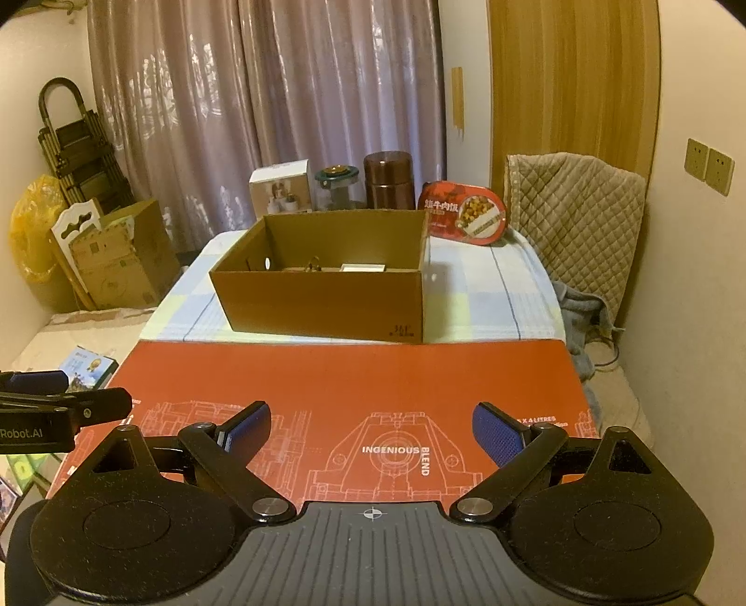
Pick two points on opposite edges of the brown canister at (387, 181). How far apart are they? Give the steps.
Real size ≈ 10.5 cm
Opposite edges: (365, 183), (413, 179)
Apparent size = √((413 - 365)² + (183 - 179)²) = 48 px
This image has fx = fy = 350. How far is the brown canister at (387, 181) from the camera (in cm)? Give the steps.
Distance = focal length · real size / apparent size = 350 · 10.5 / 48 = 76.6 cm
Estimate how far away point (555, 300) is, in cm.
61.3
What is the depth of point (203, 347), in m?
0.574
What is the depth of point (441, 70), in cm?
119.9
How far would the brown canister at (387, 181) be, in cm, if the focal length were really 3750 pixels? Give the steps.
Distance = focal length · real size / apparent size = 3750 · 10.5 / 48 = 820.3 cm
